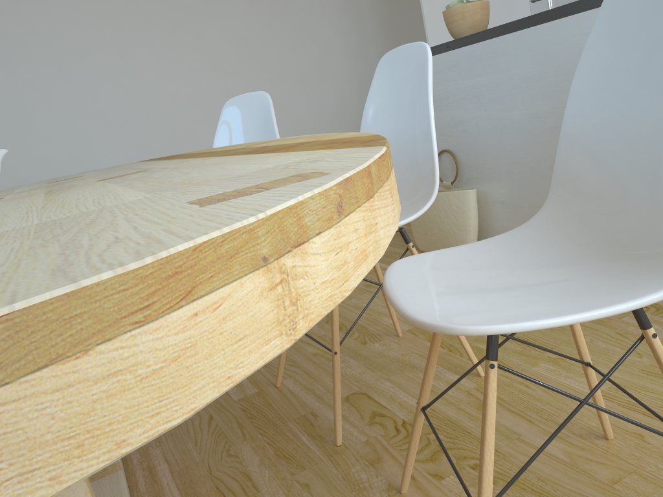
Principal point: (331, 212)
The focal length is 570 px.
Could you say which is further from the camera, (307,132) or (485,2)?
(307,132)

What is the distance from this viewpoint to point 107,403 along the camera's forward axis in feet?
0.67

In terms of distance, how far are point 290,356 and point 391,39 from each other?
13.3 ft

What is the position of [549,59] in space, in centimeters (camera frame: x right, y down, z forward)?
(76, -53, 201)

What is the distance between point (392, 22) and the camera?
17.4 feet

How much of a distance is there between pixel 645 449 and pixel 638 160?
0.61 metres

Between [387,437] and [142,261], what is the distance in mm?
1252

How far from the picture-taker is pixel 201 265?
24 cm

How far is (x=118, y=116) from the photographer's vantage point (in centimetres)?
434

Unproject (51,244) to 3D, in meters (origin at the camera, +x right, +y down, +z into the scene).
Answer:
(-0.15, 0.02, 0.31)

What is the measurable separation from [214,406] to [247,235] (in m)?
1.55

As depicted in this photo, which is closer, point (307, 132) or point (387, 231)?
point (387, 231)

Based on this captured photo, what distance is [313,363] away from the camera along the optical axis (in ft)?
5.98

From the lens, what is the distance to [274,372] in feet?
5.96

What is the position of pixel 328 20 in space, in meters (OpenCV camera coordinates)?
(-0.03, -1.69, 5.03)

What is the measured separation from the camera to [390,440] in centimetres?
133

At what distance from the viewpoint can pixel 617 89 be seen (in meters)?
0.94

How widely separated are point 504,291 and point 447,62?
5.94ft

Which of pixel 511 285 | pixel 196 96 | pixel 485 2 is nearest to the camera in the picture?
pixel 511 285

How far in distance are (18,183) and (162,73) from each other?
1317 mm

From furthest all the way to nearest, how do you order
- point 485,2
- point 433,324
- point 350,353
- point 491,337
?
point 485,2, point 350,353, point 491,337, point 433,324

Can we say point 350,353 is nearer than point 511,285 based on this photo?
No

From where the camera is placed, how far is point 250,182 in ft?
1.42
